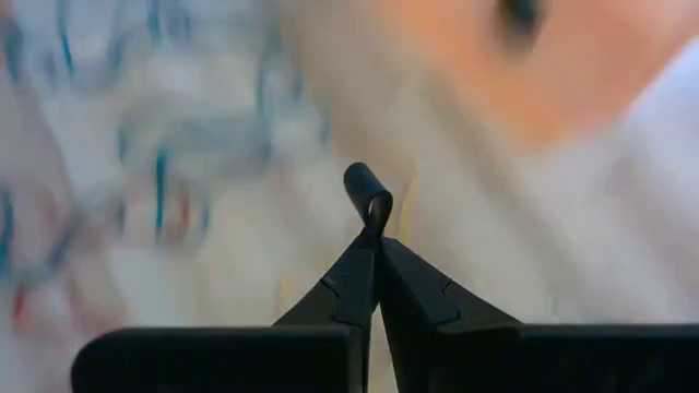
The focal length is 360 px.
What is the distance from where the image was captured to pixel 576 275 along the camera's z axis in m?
0.242

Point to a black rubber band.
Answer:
[369, 195]

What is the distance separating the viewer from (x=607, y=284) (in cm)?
24.0

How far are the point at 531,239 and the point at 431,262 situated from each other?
7.3 centimetres

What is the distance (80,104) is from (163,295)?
0.160 m

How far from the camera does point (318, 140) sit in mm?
264

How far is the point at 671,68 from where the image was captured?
28.8 centimetres

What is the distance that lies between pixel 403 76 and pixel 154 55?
7.77 inches

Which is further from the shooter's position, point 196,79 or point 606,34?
point 606,34

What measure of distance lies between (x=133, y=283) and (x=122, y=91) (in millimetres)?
146

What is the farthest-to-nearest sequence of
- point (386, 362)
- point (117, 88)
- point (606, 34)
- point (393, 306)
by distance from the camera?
point (606, 34)
point (117, 88)
point (386, 362)
point (393, 306)

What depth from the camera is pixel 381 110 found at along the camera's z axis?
0.272 metres

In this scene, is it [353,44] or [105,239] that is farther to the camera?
[353,44]

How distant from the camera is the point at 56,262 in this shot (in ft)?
0.766

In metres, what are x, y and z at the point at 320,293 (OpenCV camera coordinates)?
(-0.005, 0.019, 0.070)

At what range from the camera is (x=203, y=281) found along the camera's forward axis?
23.4 cm

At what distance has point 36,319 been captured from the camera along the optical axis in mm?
224

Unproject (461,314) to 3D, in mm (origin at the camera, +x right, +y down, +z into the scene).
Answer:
(20, 21, 62)
